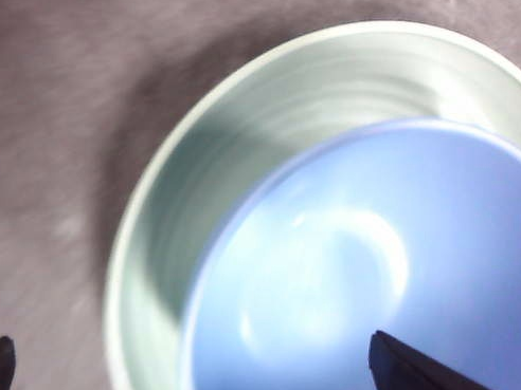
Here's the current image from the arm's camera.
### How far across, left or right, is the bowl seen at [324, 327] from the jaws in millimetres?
53 mm right.

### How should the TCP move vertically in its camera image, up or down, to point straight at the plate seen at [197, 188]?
Up.

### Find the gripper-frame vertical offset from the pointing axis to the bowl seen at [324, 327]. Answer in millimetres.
35 mm down.

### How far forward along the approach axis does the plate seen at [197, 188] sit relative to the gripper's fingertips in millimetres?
Approx. 73 mm.

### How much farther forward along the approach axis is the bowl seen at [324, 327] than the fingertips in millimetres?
Approx. 67 mm.

